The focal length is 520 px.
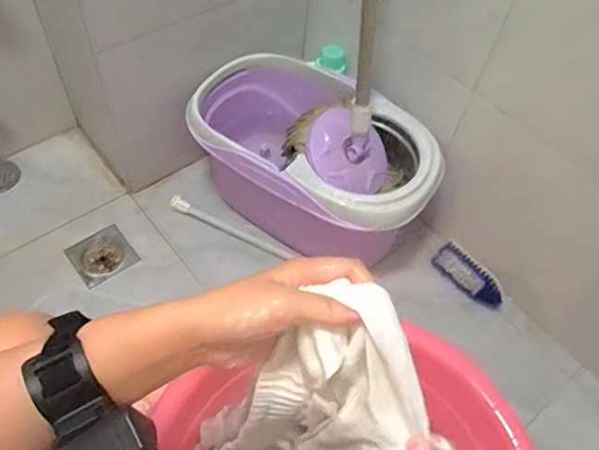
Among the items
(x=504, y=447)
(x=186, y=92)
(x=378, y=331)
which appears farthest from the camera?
(x=186, y=92)

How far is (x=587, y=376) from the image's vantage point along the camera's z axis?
862 mm

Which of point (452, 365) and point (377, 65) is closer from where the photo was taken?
point (452, 365)

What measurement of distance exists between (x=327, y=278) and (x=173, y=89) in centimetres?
73.0

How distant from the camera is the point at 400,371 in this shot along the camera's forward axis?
0.337 meters

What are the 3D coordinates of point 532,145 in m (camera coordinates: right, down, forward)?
(0.347, -0.118, 0.781)

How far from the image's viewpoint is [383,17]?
0.829m

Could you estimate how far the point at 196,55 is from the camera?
928 mm

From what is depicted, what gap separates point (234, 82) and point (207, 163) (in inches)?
7.31

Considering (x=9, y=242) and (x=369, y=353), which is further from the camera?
(x=9, y=242)

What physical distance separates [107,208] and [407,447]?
0.784 meters

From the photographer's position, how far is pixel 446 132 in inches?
33.83

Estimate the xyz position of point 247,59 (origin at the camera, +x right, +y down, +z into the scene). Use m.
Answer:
(-0.093, -0.296, 0.935)

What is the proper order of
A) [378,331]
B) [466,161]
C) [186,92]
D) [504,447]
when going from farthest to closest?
[186,92] → [466,161] → [504,447] → [378,331]

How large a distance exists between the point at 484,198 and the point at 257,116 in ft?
1.452

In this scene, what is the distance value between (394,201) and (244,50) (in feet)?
1.419

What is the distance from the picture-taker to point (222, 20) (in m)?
0.903

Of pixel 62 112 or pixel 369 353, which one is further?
pixel 62 112

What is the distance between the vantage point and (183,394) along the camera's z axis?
0.632m

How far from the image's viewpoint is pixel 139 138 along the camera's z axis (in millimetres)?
1007

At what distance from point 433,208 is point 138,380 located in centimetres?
70.8

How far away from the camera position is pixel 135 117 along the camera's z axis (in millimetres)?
977

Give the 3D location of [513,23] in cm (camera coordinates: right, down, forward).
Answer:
(28.3, -26.6, 69.3)
